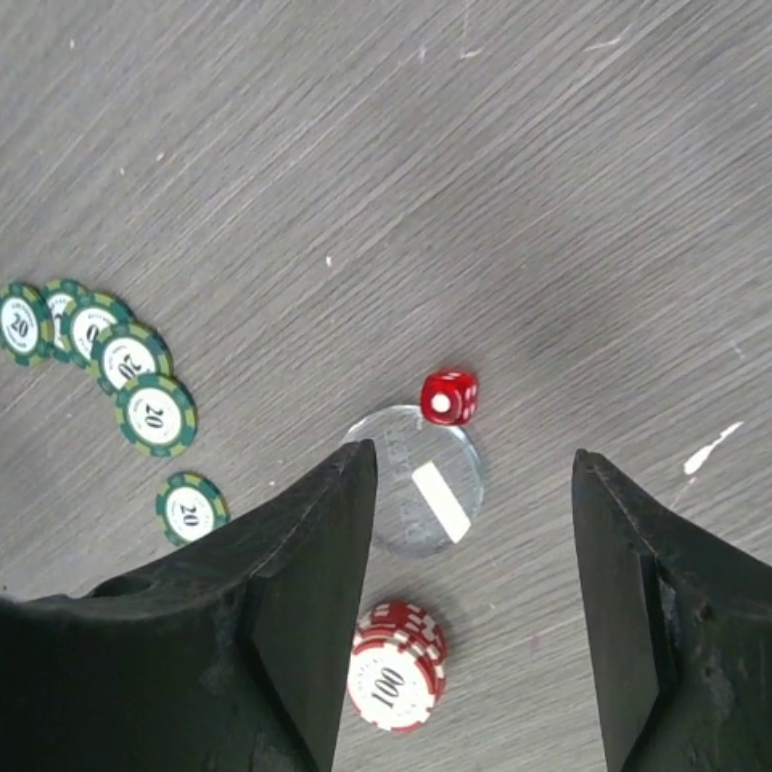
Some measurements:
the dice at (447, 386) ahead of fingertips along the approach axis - 3.3 inches.
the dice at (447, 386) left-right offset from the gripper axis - 0.4 inches to the left.
